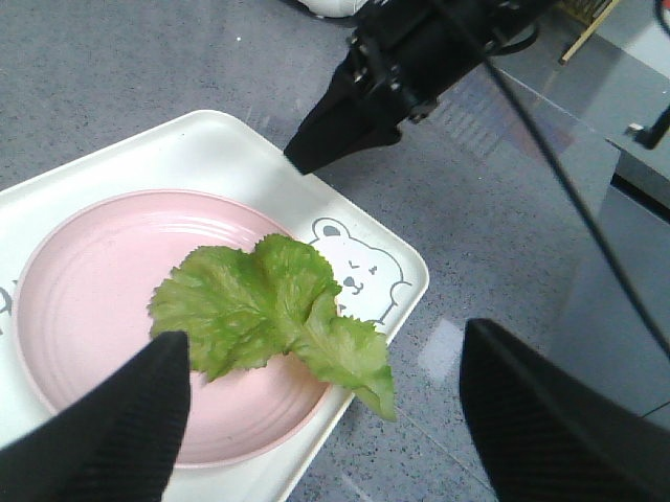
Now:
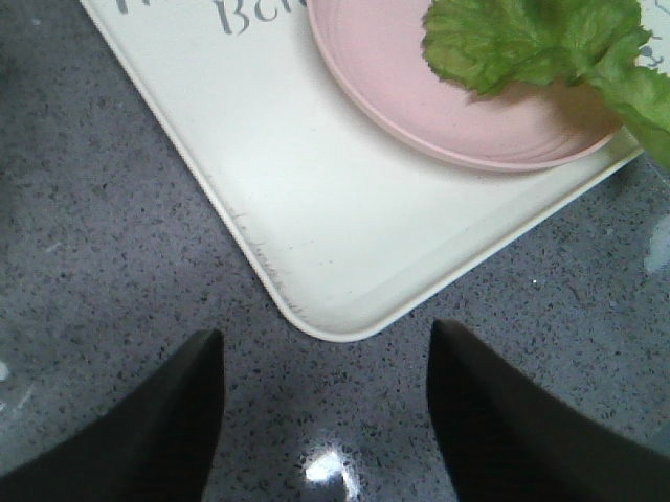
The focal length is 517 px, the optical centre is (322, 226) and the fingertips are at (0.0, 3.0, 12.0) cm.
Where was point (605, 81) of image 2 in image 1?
[311, 345]
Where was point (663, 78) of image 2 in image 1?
[357, 324]
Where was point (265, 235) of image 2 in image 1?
out of view
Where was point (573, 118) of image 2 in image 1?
[298, 371]
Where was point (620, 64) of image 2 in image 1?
[323, 319]
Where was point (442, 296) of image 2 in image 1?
out of view
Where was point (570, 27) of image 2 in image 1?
[279, 293]
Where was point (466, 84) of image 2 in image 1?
[197, 366]
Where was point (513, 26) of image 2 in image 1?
[232, 299]
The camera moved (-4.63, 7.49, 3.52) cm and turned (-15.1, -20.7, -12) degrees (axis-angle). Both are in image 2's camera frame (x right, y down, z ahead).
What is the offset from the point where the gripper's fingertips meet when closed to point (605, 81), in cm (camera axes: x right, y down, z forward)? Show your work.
In image 1: (311, 345)
Lens distortion: small
Corrected for the turn = (311, 345) rotated by (15.1, 20.7, 12) degrees = (491, 224)
Parallax in y = 224 − 81 = 143 px
Pixels from centre = 224 − 226 = -2 px
Depth = (focal length × move down − pixels from centre × move ahead) ÷ parallax = (517 × 7.49 − (-2) × 3.52) ÷ 143 = (3872.33 − (-7.04)) ÷ 143 = 3879.37 ÷ 143 = 27.1 cm
Right of the camera = (x − centre x) × depth ÷ focal length = (605 − 322) × 27.1 ÷ 517 = 14.8 cm
Down from the camera = (y − centre y) × depth ÷ focal length = (81 − 226) × 27.1 ÷ 517 = -7.6 cm
Offset = (right, down, depth) − fingertips = (14.8, -7.6, 27.1) − (0.0, 3.0, 12.0) = (14.8, -10.6, 15.1) cm
Is that point where the fingertips would close? no
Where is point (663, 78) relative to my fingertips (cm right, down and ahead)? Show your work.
In image 1: (357, 324)
Lens distortion: small
Corrected for the turn = (357, 324) rotated by (15.1, 20.7, 12) degrees = (547, 215)
Parallax in y = 215 − 78 = 137 px
Pixels from centre = 215 − 226 = -11 px
Depth = (focal length × move down − pixels from centre × move ahead) ÷ parallax = (517 × 7.49 − (-11) × 3.52) ÷ 137 = (3872.33 − (-38.72)) ÷ 137 = 3911.05 ÷ 137 = 28.5 cm
Right of the camera ≈ 18.6 cm
Down from the camera ≈ -8.1 cm
Offset = (right, down, depth) − fingertips = (18.6, -8.1, 28.5) − (0.0, 3.0, 12.0) = (18.6, -11.1, 16.5) cm
Is that point where the fingertips would close? no
